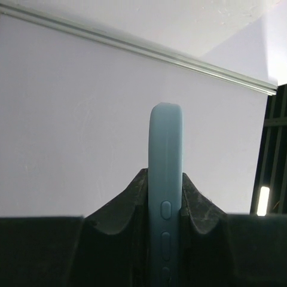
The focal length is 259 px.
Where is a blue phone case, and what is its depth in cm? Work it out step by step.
Pixel: (166, 134)
Edge pixels: (148, 194), (182, 195)
Apparent size = √((182 - 148)² + (195 - 194)²) = 34 px
Physical size ≈ 1.2 cm
Distance = focal length · physical size / apparent size = 259 · 1.2 / 34 = 9.1 cm
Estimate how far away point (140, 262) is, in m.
0.08
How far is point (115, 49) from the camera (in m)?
0.82
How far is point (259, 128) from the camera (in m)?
1.01
